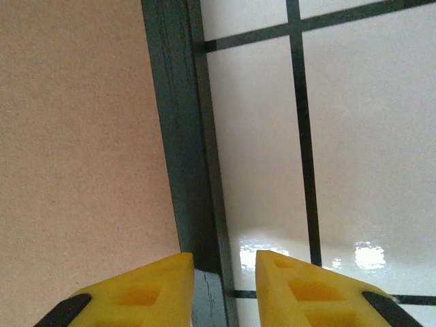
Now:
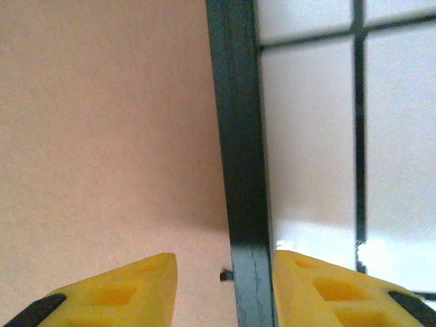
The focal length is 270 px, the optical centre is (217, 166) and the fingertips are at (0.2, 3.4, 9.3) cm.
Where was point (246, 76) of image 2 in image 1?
[187, 79]
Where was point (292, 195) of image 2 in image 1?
[247, 208]
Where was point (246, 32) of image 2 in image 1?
[184, 33]
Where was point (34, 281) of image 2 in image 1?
out of view
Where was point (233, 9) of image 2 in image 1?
[169, 10]
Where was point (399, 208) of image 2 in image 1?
[349, 217]
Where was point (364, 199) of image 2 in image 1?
[315, 209]
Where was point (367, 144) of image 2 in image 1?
[312, 146]
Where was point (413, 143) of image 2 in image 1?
[354, 143]
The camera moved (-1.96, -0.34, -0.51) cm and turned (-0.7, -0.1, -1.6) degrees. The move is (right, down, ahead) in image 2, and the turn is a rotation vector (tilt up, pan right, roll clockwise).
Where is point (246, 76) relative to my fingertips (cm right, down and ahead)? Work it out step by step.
Same point in image 1: (187, 79)
Lens distortion: small
With the camera's turn undone = (187, 79) rotated by (0.7, 0.1, 1.6) degrees = (190, 75)
Shift in x = 190 − 246 = -56 px
Pixels from centre = 190 − 217 = -27 px
Depth = (focal length × move right − pixels from centre × move ahead) ÷ shift = (270 × (-1.96) − (-27) × (-0.51)) ÷ (-56) = (-529.2 − 13.77) ÷ (-56) = -542.97 ÷ (-56) = 9.7 cm
Right of the camera = (x − centre x) × depth ÷ focal length = (246 − 217) × 9.7 ÷ 270 = 1.0 cm
Down from the camera = (y − centre y) × depth ÷ focal length = (76 − 166) × 9.7 ÷ 270 = -3.2 cm
Offset = (right, down, depth) − fingertips = (1.0, -3.2, 9.7) − (0.2, 3.4, 9.3) = (0.8, -6.6, 0.4) cm
Would the fingertips close on that exact spot? no
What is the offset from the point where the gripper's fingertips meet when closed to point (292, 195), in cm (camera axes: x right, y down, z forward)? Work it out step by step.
Same point in image 1: (247, 208)
Lens distortion: small
With the camera's turn undone = (247, 208) rotated by (0.7, 0.1, 1.6) degrees = (246, 205)
Shift in x = 246 − 292 = -46 px
Pixels from centre = 246 − 217 = 29 px
Depth = (focal length × move right − pixels from centre × move ahead) ÷ shift = (270 × (-1.96) − 29 × (-0.51)) ÷ (-46) = (-529.2 − (-14.79)) ÷ (-46) = -514.41 ÷ (-46) = 11.2 cm
Right of the camera = (x − centre x) × depth ÷ focal length = (292 − 217) × 11.2 ÷ 270 = 3.1 cm
Down from the camera = (y − centre y) × depth ÷ focal length = (195 − 166) × 11.2 ÷ 270 = 1.2 cm
Offset = (right, down, depth) − fingertips = (3.1, 1.2, 11.2) − (0.2, 3.4, 9.3) = (2.9, -2.2, 1.9) cm
Would the fingertips close on that exact spot? no
